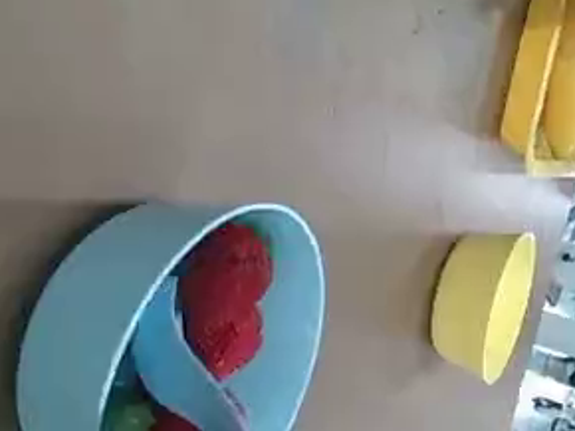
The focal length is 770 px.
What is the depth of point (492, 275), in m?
0.535
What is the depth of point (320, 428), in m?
0.448
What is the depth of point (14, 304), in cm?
22.6
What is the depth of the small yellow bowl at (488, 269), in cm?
56.6
